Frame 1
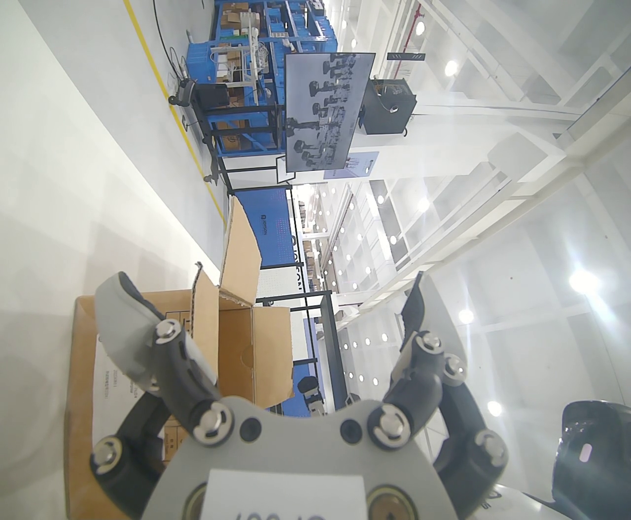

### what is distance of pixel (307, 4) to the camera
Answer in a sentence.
From where the picture was taken, pixel (307, 4) is about 3.24 m away.

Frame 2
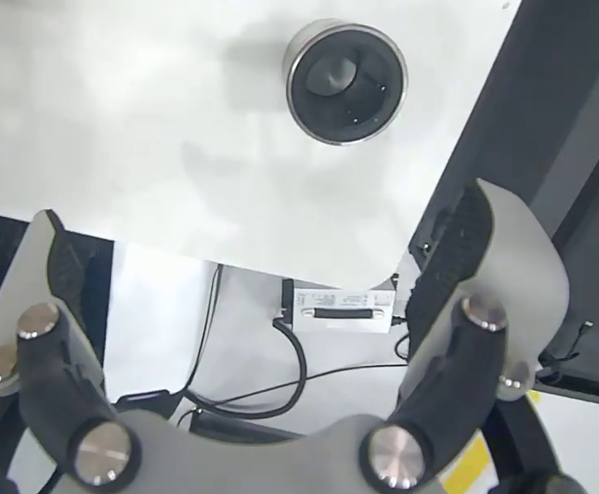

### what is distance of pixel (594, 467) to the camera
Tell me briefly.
The camera is separated from pixel (594, 467) by 1.47 m.

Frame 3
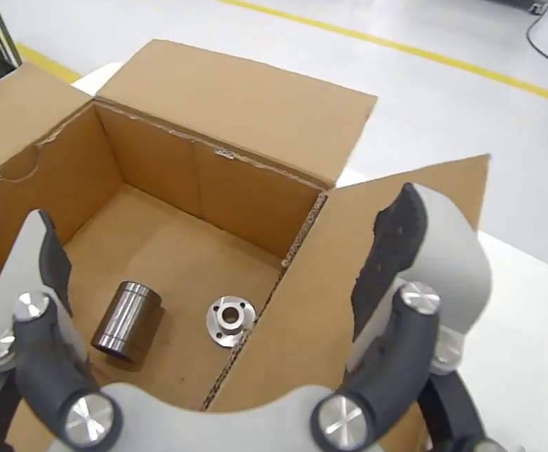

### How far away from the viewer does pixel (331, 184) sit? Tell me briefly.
From the lens, pixel (331, 184) is about 0.31 m away.

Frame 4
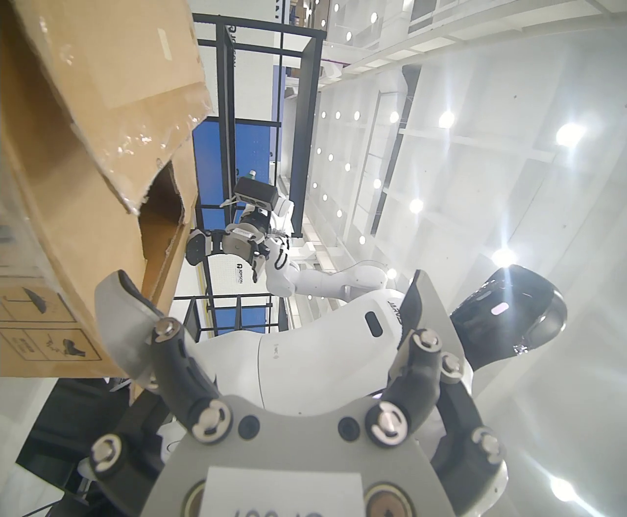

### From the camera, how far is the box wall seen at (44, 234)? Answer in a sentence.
The camera is separated from the box wall seen at (44, 234) by 0.09 m.

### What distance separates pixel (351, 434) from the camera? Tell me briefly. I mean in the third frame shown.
Pixel (351, 434) lies at roughly 0.06 m from the camera.

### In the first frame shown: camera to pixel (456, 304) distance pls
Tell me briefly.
Looking through the camera, pixel (456, 304) is about 4.78 m away.

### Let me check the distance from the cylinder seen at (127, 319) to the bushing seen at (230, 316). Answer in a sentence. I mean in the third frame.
The actual distance between the cylinder seen at (127, 319) and the bushing seen at (230, 316) is close to 0.12 m.

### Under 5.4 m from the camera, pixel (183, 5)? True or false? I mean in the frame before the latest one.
True

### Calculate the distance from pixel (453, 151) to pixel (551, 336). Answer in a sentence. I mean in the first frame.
Taking depth into account, pixel (453, 151) and pixel (551, 336) are 3.75 m apart.

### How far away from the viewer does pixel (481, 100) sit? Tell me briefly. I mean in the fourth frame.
The distance between the lens and pixel (481, 100) is 3.81 m.

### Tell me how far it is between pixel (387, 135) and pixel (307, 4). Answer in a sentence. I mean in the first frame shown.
The direct distance between pixel (387, 135) and pixel (307, 4) works out to 2.34 m.

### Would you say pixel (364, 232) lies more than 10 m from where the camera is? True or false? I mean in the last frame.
False

